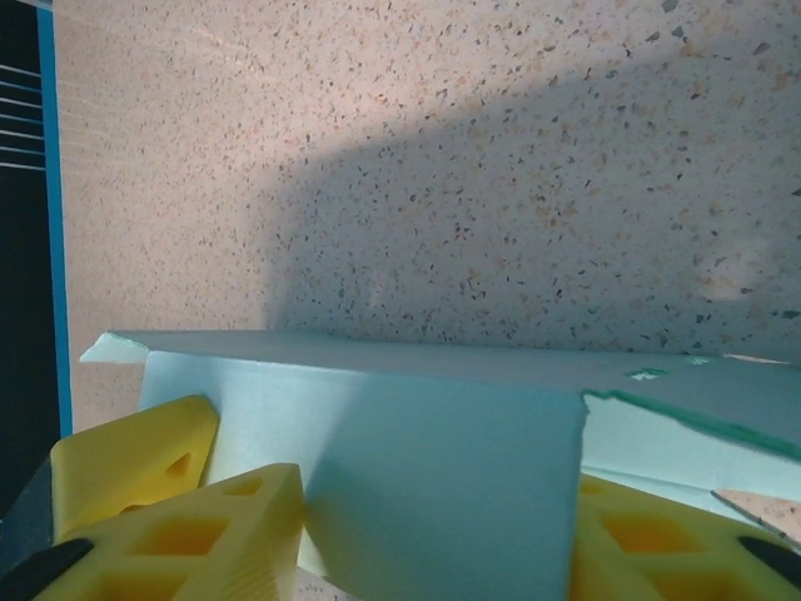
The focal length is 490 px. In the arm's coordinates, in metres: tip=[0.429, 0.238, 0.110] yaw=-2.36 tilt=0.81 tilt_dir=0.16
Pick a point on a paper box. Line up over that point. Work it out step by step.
Paper box: pixel (438, 453)
Where the gripper would land: (409, 487)
Gap right in the picture ≈ 0.012 m
Gap up in the picture ≈ 0.011 m
Picture right, in the arm's axes = (cos(yaw), sin(yaw)) = (cos(-2.36), sin(-2.36)) = (-0.710, -0.704)
Picture up, in the arm's axes = (-sin(yaw), cos(yaw)) = (0.704, -0.710)
Move = gap right * picture right + gap up * picture up = 0.012 * (-0.710, -0.704) + 0.011 * (0.704, -0.710) = (-0.001, -0.016) m
New position = tip + move = (0.429, 0.238) + (-0.001, -0.016) = (0.428, 0.222) m
Length of the move = sqrt((-0.001)^2 + (-0.016)^2) = 0.016 m
Lined up before the move (within 0.02 m)? 0.016 < 0.02, so yes
